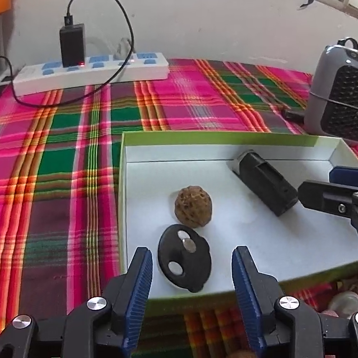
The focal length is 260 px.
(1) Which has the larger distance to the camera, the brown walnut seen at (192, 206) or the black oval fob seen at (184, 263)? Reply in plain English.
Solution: For the brown walnut seen at (192, 206) versus the black oval fob seen at (184, 263), the deeper object is the brown walnut.
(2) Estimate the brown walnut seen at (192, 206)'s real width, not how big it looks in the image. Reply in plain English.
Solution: The width of the brown walnut seen at (192, 206) is 2.7 cm.
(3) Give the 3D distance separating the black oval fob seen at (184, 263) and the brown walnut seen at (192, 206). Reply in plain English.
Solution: Measured point to point, the black oval fob seen at (184, 263) and the brown walnut seen at (192, 206) are 4.2 cm apart.
